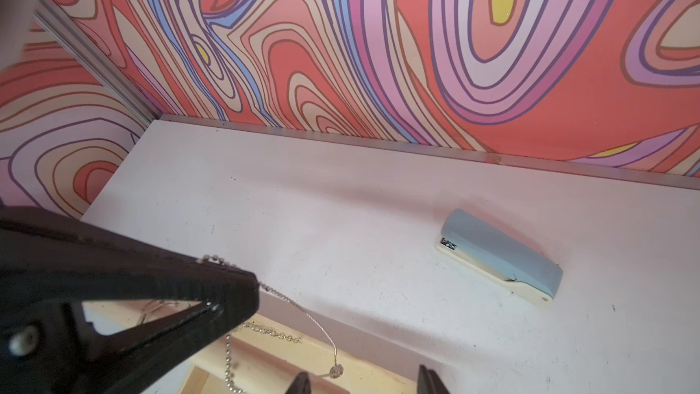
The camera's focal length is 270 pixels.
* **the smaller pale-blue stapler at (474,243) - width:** 6 cm
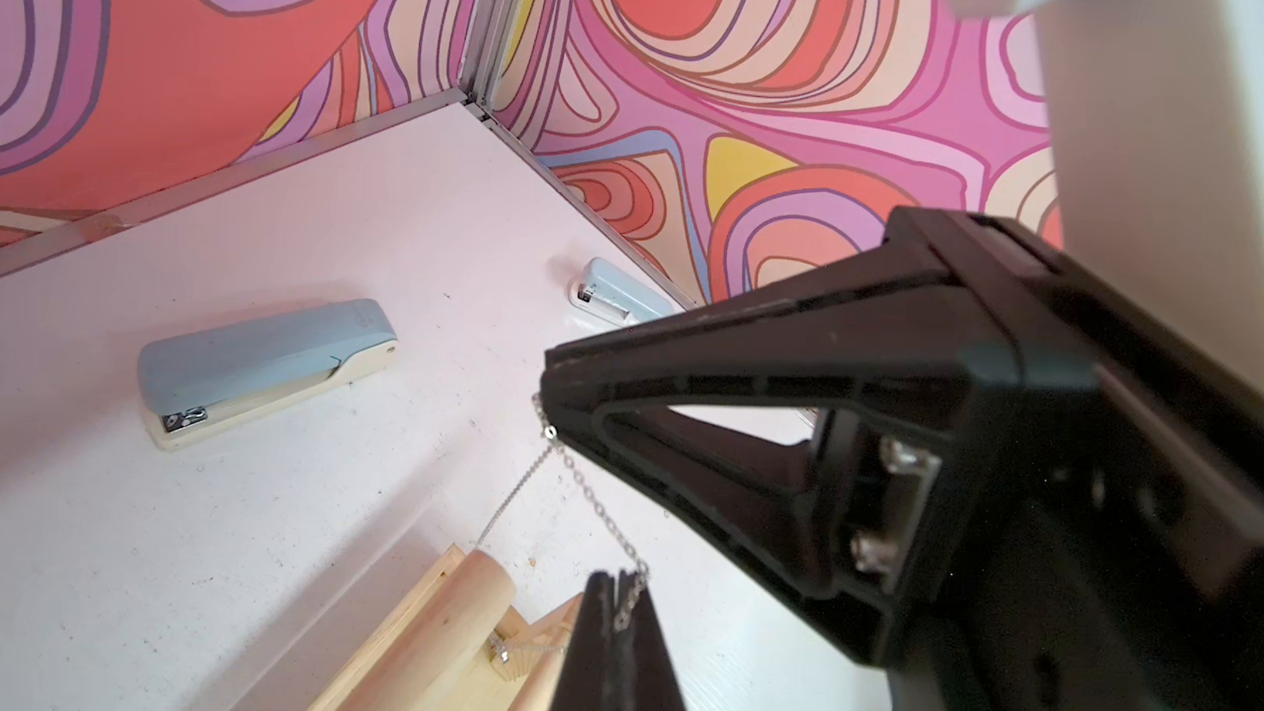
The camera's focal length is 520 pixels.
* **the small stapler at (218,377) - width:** 6 cm
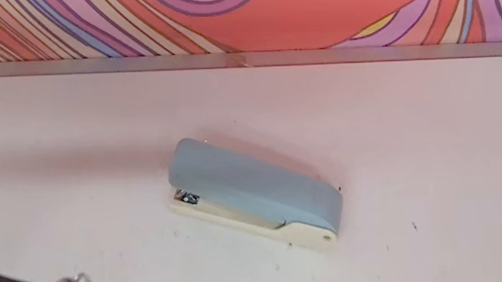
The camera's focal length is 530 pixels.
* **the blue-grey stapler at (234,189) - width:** 6 cm
